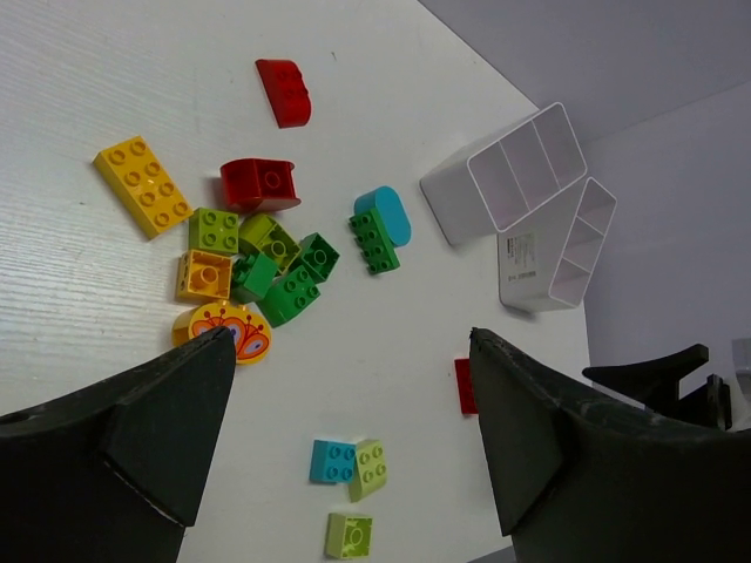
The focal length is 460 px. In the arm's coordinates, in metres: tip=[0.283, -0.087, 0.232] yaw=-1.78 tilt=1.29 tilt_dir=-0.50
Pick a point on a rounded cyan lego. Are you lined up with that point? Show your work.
Rounded cyan lego: pixel (384, 198)
Where the gripper would land if lowered straight down: (125, 378)
Offset right in the image: about 0.204 m
Offset up in the image: about 0.187 m
Image right, in the arm's axes = (cos(yaw), sin(yaw)) = (cos(-1.78), sin(-1.78)) = (-0.208, -0.978)
Image up, in the arm's axes = (-sin(yaw), cos(yaw)) = (0.978, -0.208)
Move = offset right * image right + offset up * image up = 0.204 * (-0.208, -0.978) + 0.187 * (0.978, -0.208) = (0.140, -0.238) m
Target = tip + move = (0.283, -0.087) + (0.140, -0.238) = (0.423, -0.325) m
Length of the move = sqrt(0.140^2 + (-0.238)^2) = 0.276 m
Lined up (within 0.02 m)? 0.276 >= 0.02, so no
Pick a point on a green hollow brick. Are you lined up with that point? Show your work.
Green hollow brick: pixel (212, 228)
Where the gripper would land if lowered straight down: (125, 378)
Offset right in the image: about 0.039 m
Offset up in the image: about 0.111 m
Image right, in the arm's axes = (cos(yaw), sin(yaw)) = (cos(-1.78), sin(-1.78)) = (-0.208, -0.978)
Image up, in the arm's axes = (-sin(yaw), cos(yaw)) = (0.978, -0.208)
Move = offset right * image right + offset up * image up = 0.039 * (-0.208, -0.978) + 0.111 * (0.978, -0.208) = (0.100, -0.061) m
Target = tip + move = (0.283, -0.087) + (0.100, -0.061) = (0.383, -0.148) m
Length of the move = sqrt(0.100^2 + (-0.061)^2) = 0.117 m
Lined up (within 0.02 m)? 0.117 >= 0.02, so no
